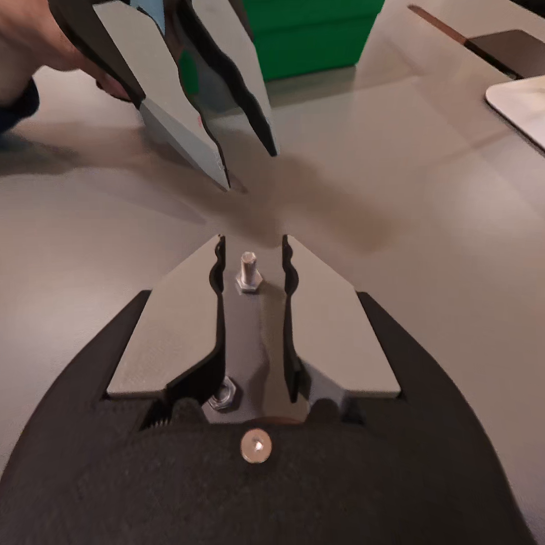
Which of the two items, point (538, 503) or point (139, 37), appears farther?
point (538, 503)

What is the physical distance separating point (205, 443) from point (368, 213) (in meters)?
0.218

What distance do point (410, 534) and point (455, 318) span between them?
184 mm

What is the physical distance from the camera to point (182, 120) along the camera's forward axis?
13.7cm

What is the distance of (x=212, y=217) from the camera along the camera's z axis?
0.216 meters

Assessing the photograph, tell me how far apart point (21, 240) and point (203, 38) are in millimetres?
196

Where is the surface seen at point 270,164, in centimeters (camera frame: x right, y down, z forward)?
(-0.2, -10.2, 24.7)

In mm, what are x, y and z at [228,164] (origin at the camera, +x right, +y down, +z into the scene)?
(-42, -102, 244)

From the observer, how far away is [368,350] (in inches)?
2.98

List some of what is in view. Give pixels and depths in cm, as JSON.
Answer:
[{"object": "silver nut", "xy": [224, 397], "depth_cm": 15.8}, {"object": "green bin", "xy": [308, 14], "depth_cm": 25.8}, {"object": "dark flat slab", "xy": [521, 52], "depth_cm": 37.0}, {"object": "silver hex bolt", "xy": [248, 273], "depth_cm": 17.0}]

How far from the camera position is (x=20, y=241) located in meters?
0.193

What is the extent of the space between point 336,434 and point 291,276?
0.065 m

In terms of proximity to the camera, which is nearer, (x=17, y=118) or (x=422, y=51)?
(x=17, y=118)

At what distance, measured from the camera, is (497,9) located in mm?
430

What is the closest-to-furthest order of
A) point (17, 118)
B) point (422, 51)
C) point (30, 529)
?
point (30, 529) → point (17, 118) → point (422, 51)

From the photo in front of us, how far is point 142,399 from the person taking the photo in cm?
6.1

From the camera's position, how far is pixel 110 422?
5.6 centimetres

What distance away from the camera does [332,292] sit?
0.095 m
